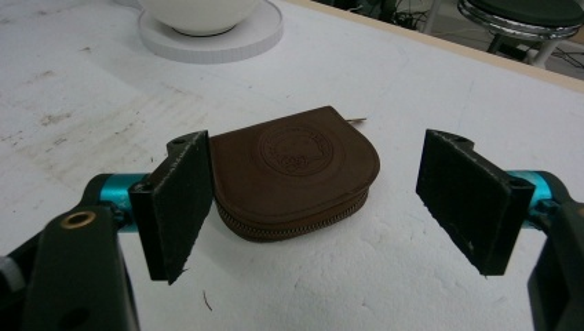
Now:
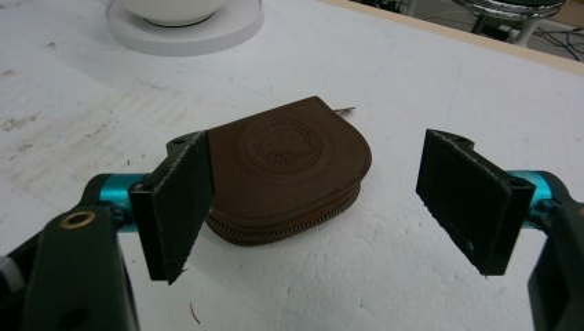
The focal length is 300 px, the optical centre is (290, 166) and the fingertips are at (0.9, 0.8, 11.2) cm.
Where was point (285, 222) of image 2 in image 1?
[295, 221]
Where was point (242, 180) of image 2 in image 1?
[257, 180]
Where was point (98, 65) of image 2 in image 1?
[128, 69]
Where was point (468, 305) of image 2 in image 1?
[468, 311]
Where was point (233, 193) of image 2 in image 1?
[248, 192]
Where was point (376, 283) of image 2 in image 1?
[379, 284]
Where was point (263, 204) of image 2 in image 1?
[276, 203]
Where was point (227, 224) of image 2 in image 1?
[241, 219]
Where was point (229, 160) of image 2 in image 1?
[245, 161]
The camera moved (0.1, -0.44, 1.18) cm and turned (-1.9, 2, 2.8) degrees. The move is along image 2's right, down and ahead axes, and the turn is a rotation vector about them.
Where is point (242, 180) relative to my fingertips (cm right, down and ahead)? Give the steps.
In image 1: (257, 180)
Lens distortion: small
Corrected for the turn = (257, 180) rotated by (1.9, -2, -2.8) degrees = (247, 172)
Parallax in y = 172 − 180 = -8 px, too small to triangulate
Estimated depth ≈ 16.8 cm
Right of the camera = (x − centre x) × depth / focal length = (242 − 290) × 16.8 / 300 = -2.7 cm
Down from the camera = (y − centre y) × depth / focal length = (180 − 166) × 16.8 / 300 = 0.8 cm
Offset = (right, down, depth) − fingertips = (-2.7, 0.8, 16.8) − (0.9, 0.8, 11.2) = (-3.6, 0.0, 5.6) cm
Between the fingers? no
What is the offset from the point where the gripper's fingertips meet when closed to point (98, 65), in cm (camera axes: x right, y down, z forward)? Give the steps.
In image 1: (128, 69)
Lens distortion: small
Corrected for the turn = (128, 69) rotated by (1.9, -2, -2.8) degrees = (107, 64)
Parallax in x = 107 − 98 = 9 px, too small to triangulate
Estimated depth ≈ 27.3 cm
Right of the camera ≈ -17.7 cm
Down from the camera ≈ -9.3 cm
Offset = (right, down, depth) − fingertips = (-17.7, -9.3, 27.3) − (0.9, 0.8, 11.2) = (-18.6, -10.1, 16.1) cm
Between the fingers? no
